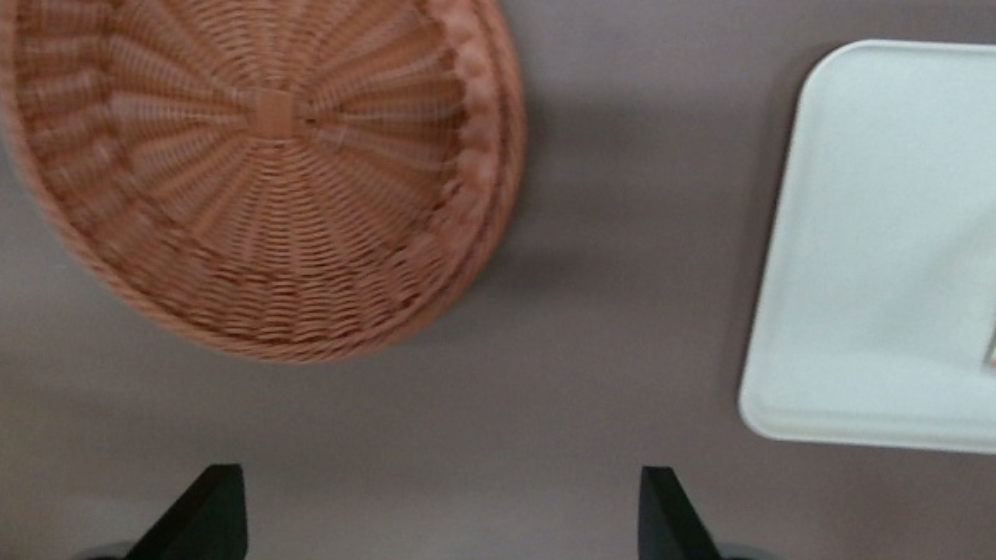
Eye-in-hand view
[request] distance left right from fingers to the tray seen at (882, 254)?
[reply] Should be 25.6 cm right.
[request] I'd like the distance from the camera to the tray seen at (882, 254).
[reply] Around 42.1 cm.
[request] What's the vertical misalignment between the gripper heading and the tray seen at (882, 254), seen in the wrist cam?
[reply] Jog 1.3 cm up.
